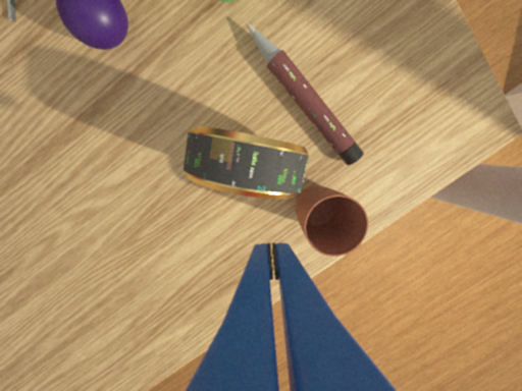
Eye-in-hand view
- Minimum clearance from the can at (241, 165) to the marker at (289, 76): 2.9 cm
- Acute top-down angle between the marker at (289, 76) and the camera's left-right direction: 48°
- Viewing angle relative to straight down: 11°
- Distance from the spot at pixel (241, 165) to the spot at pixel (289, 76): 9.9 cm
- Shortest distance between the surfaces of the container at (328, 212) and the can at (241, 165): 1.0 cm
